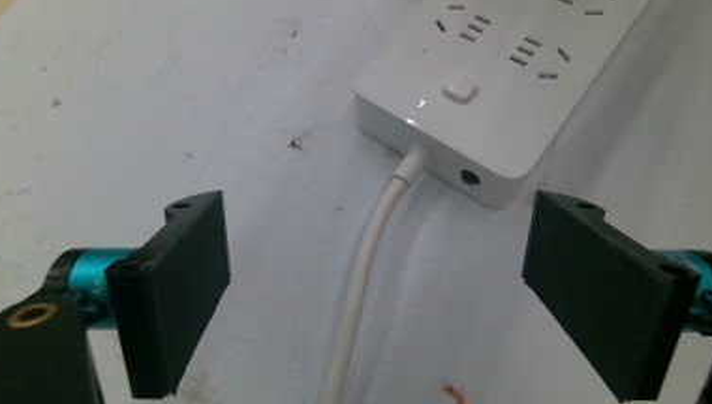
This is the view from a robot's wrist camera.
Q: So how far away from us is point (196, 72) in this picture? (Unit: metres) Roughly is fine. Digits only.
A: 0.24
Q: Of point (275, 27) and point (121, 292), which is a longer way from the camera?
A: point (275, 27)
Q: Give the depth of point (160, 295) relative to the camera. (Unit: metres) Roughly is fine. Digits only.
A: 0.07
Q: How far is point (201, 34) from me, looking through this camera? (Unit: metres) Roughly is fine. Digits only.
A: 0.25
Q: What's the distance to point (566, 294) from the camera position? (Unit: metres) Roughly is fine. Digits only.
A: 0.09
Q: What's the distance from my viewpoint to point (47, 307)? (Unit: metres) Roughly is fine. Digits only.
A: 0.07
